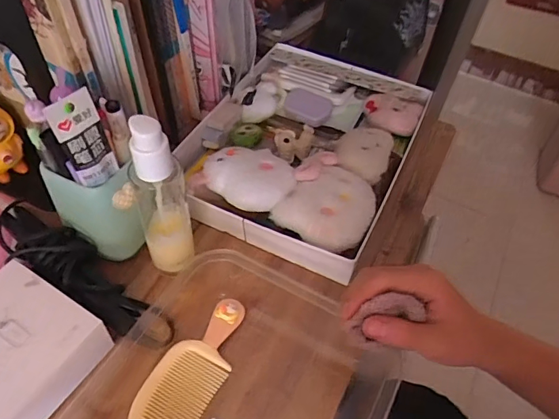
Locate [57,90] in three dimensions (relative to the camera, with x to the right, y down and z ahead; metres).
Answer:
(-0.182, -0.097, 0.372)

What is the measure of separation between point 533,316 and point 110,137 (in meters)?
1.873

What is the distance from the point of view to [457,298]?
14.32 inches

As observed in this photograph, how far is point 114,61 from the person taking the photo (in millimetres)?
403

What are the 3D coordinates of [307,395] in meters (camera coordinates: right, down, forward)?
(0.024, 0.158, 0.386)

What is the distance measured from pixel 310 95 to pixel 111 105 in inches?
10.90

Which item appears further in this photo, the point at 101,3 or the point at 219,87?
the point at 219,87

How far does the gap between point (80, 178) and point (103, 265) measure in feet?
0.355

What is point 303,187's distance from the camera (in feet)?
1.485

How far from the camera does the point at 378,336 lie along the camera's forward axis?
33.6cm

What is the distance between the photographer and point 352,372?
0.394m

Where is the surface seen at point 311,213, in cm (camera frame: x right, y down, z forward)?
(3.1, 0.4, 43.3)

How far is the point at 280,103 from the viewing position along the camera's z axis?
22.49 inches

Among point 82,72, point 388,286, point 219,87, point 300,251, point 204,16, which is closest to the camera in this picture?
point 388,286

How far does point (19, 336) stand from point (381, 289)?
28.2 centimetres

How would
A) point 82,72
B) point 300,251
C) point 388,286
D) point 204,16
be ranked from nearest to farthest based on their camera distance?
point 388,286 < point 82,72 < point 300,251 < point 204,16

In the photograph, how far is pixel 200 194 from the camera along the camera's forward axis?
1.546ft

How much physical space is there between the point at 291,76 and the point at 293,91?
0.084 ft

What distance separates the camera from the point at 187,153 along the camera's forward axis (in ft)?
1.782

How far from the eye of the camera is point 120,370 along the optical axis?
0.383 m

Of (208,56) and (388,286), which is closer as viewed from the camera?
(388,286)

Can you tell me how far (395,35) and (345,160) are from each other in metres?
0.390

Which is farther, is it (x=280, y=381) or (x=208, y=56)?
(x=208, y=56)
